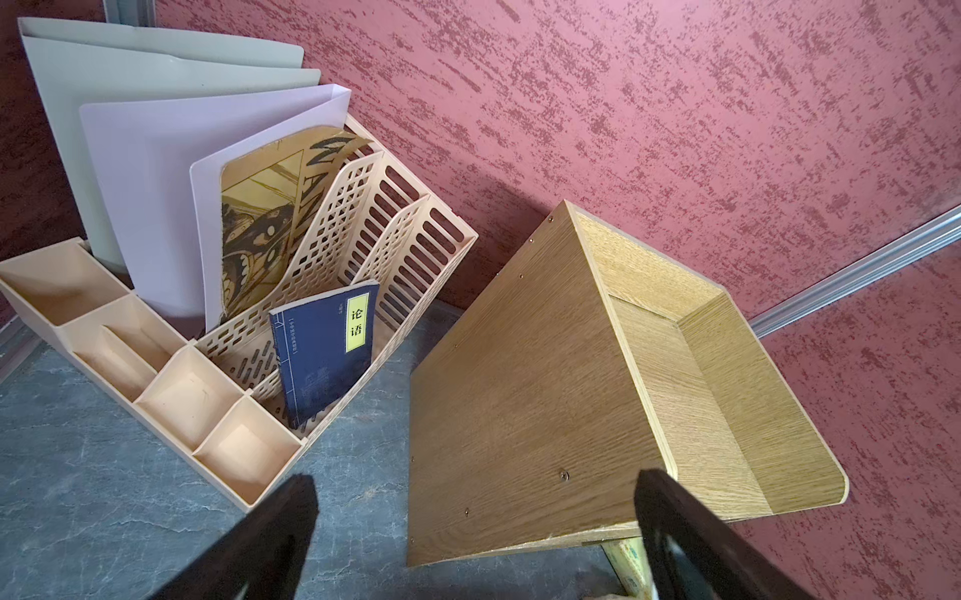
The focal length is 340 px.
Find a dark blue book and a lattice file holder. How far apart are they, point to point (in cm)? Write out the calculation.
Dark blue book: pixel (322, 328), depth ≈ 42.2 cm
Lattice file holder: pixel (201, 390), depth ≈ 40.4 cm
Gap across the image ≈ 15.3 cm
Depth gap = 42.2 - 40.4 = 1.8 cm
Straight-line distance = √(gap across the image² + depth gap²) = √(15.3² + 1.8²) = 15.4 cm
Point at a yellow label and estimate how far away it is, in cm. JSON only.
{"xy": [358, 303], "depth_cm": 44.4}
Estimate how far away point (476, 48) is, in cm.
43.0
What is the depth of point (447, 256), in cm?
48.4
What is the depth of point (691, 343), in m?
0.49
